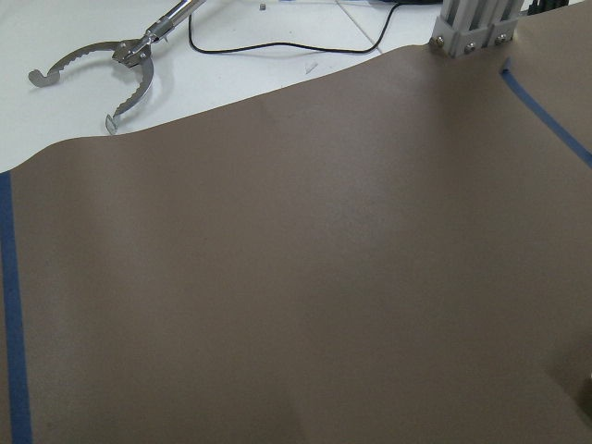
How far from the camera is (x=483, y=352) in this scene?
0.780 ft

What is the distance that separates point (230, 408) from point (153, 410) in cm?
4.1

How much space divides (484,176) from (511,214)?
1.36 inches

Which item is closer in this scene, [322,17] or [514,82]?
[514,82]

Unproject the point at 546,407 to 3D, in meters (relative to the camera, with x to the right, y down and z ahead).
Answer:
(0.129, 0.095, 0.222)

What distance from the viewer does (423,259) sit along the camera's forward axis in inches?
10.68

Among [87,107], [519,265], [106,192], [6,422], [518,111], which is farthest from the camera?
[87,107]

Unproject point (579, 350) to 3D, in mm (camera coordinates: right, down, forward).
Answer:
(157, 70, 238)

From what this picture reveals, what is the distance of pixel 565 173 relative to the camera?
0.307 metres

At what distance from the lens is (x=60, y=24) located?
0.598 metres

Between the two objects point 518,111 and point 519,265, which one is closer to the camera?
point 519,265

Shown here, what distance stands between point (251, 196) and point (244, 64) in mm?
308

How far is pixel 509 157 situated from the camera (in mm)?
316

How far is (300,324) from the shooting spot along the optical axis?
0.820 ft

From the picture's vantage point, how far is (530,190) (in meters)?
0.299

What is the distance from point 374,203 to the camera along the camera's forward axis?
29.6 centimetres

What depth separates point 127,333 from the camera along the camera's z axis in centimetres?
24.9

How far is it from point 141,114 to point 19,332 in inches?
12.37

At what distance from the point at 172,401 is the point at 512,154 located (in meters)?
0.283

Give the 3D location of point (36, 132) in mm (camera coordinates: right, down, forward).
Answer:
(-292, -103, 483)

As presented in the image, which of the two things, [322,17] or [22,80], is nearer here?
[22,80]

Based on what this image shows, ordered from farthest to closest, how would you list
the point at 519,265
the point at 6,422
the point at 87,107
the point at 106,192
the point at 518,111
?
1. the point at 87,107
2. the point at 518,111
3. the point at 106,192
4. the point at 519,265
5. the point at 6,422

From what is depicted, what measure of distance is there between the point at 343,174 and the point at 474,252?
102mm
